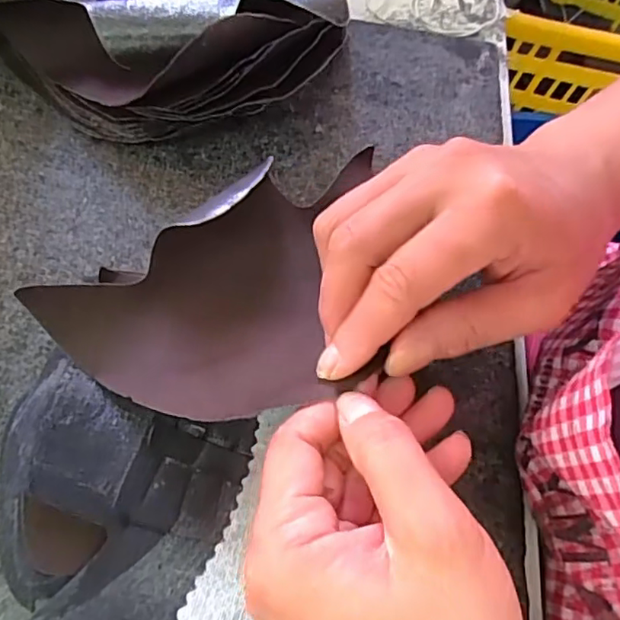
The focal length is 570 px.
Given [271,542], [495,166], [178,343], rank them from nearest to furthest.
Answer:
[271,542] < [495,166] < [178,343]

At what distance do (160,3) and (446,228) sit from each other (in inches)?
8.28

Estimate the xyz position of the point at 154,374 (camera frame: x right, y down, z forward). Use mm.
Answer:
(-70, 29, 253)

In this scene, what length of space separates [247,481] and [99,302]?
0.106 metres

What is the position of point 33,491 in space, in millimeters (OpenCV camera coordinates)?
(-113, 74, 227)

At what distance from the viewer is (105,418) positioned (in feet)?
0.819

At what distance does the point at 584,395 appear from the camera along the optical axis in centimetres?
19.5

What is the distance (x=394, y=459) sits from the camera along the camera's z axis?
0.187m

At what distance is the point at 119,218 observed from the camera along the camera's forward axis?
30.3 cm

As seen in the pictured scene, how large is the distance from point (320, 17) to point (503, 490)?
0.856ft

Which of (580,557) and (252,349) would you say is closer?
(580,557)

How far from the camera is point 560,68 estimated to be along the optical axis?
685mm

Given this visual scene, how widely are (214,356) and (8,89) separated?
0.213 meters

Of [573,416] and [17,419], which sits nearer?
[573,416]

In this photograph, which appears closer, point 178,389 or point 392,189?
point 392,189

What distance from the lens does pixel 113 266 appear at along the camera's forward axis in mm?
294

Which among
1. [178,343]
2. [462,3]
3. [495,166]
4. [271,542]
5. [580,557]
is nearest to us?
[271,542]

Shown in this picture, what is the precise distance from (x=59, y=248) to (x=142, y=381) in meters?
0.099

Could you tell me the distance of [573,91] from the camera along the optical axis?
709 mm

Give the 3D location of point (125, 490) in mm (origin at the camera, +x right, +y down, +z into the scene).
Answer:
(-81, 78, 246)

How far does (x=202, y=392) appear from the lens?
244mm

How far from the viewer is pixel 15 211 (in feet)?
0.977

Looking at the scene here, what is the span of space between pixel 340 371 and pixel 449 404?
4.9 centimetres
